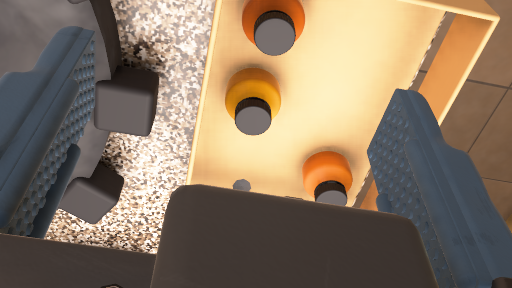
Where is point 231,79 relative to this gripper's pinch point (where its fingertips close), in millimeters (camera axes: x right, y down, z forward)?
(-17, -39, 248)

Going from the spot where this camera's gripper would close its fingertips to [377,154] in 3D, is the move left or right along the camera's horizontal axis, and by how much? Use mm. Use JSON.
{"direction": "right", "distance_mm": 45}

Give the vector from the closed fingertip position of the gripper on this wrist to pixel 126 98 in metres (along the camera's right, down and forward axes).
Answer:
(-0.099, -0.020, 0.222)

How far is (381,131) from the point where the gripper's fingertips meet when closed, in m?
0.048

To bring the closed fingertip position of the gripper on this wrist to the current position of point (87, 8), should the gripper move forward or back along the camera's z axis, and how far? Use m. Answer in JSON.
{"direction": "forward", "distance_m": 0.184}

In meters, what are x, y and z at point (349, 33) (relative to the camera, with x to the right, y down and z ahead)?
(0.076, -0.090, 0.389)

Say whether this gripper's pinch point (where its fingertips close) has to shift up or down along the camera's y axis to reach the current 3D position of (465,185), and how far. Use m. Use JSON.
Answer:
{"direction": "down", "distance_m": 0.026}

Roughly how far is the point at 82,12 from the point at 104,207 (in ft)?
0.637

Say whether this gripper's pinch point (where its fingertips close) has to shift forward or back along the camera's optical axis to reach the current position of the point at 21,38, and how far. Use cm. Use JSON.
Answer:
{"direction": "forward", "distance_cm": 19.3}

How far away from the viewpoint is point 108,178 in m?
0.463

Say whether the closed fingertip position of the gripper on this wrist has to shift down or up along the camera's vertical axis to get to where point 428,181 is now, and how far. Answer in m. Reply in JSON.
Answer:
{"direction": "down", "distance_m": 0.025}

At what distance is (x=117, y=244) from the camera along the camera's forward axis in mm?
568

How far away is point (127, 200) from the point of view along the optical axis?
522 millimetres

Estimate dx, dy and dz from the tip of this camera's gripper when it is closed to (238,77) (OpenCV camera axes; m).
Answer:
(-0.010, -0.040, 0.240)

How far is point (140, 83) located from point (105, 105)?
33 millimetres

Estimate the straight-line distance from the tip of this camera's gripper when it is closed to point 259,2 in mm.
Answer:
206

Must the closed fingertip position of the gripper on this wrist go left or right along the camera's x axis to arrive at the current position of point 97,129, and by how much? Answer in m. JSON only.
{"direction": "left", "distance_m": 0.131}

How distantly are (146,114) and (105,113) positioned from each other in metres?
0.033

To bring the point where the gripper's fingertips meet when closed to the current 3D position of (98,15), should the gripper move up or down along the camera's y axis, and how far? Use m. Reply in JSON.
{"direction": "up", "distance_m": 0.079}

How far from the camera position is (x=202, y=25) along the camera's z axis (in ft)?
1.295
